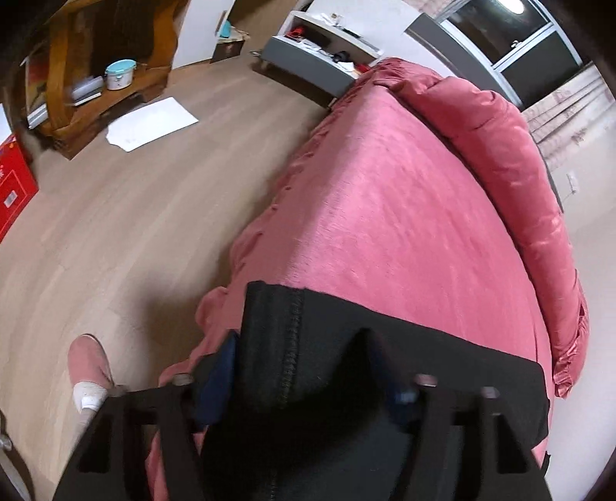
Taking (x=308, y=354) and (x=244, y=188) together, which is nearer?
(x=308, y=354)

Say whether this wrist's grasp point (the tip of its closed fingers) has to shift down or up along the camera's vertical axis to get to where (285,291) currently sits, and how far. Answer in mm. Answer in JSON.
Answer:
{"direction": "up", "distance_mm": 23}

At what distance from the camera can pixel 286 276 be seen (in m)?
0.14

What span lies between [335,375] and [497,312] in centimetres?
23.9

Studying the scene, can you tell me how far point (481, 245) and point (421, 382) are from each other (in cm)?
26.6

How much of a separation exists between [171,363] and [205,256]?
11.05 inches

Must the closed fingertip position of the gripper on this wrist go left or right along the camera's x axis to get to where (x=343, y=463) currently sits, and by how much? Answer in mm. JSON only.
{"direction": "right", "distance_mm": 19}

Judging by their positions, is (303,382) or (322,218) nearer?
(303,382)

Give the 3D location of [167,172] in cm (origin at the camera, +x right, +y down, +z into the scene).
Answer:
(-41.6, -29.3, 59.1)

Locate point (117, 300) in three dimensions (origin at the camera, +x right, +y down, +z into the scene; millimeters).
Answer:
(-437, 73, 425)

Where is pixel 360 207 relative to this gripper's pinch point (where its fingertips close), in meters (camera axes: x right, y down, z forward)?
(0.043, -0.081, 0.041)

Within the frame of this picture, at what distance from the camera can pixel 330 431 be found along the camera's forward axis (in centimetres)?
8.8

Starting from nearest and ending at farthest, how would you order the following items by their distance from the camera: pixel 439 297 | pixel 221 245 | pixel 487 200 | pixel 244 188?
pixel 439 297
pixel 487 200
pixel 221 245
pixel 244 188

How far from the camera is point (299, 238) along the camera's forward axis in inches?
6.27

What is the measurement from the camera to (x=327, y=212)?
0.17 metres

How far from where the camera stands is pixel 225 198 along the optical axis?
0.66 metres

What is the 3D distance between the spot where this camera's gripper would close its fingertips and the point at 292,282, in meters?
0.03

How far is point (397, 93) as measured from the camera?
0.36 m

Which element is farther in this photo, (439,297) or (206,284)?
(206,284)

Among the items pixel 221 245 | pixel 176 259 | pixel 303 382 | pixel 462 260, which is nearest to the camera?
pixel 303 382

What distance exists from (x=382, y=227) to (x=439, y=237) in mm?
73

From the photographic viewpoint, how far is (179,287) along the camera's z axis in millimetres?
514

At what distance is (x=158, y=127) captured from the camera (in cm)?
61.8

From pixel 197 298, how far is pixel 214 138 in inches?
22.54

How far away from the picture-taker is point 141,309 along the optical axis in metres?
0.45

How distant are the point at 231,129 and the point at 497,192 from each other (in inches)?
34.64

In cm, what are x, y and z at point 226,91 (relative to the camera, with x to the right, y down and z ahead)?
(-36.0, -82.7, 83.6)
